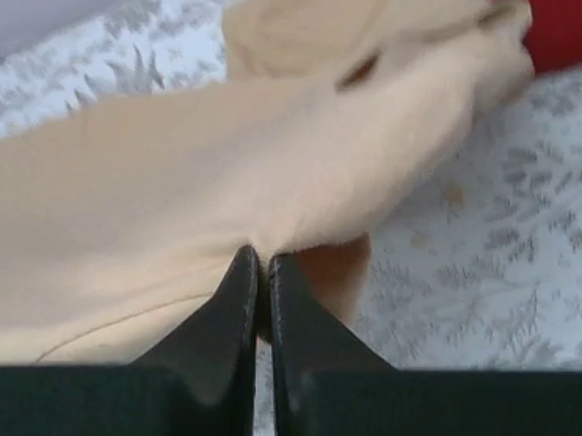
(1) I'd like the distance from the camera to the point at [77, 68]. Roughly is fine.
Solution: 672 mm
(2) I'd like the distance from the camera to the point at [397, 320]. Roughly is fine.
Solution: 445 mm
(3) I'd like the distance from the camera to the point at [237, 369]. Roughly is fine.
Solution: 81 mm
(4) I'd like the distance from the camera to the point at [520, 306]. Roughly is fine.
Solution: 410 mm
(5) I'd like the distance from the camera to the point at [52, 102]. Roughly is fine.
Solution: 678 mm
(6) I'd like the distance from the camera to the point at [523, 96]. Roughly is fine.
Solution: 438 mm
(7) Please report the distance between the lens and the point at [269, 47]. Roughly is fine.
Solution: 496 mm
